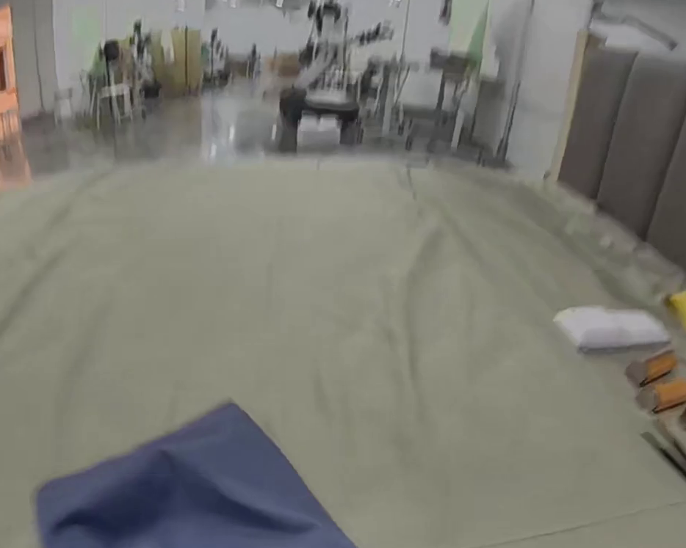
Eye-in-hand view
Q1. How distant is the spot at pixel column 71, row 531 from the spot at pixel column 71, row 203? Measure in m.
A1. 0.579

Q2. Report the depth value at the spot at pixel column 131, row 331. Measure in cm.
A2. 30.8

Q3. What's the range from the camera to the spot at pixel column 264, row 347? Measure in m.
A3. 0.302

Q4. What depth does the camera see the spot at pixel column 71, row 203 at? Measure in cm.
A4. 58.7

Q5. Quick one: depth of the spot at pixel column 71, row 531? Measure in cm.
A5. 15.6

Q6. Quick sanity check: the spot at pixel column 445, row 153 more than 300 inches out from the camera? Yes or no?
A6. No.

